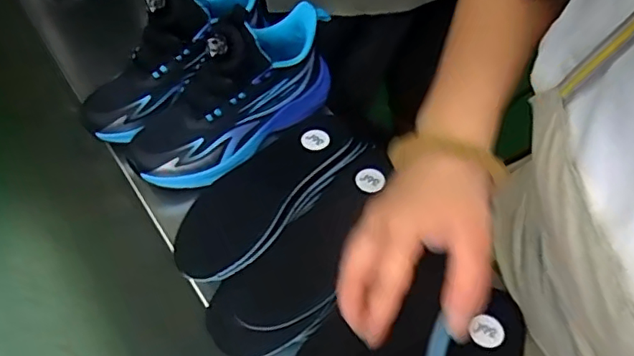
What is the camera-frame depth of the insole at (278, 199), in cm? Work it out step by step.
Edges: (181, 273), (338, 117)
Real size across the view ~ 21.1 cm
Size in pixels = sqrt((338 - 181)**2 + (273 - 117)**2) = 221 px
Focal length ~ 560 px
Depth = focal length * real size / size in pixels = 560 * 21.1 / 221 = 53.5 cm
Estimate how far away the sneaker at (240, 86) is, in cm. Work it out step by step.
Edges: (126, 157), (324, 18)
Real size across the view ~ 25.2 cm
Size in pixels = sqrt((324 - 126)**2 + (157 - 18)**2) = 242 px
Depth = focal length * real size / size in pixels = 560 * 25.2 / 242 = 58.3 cm
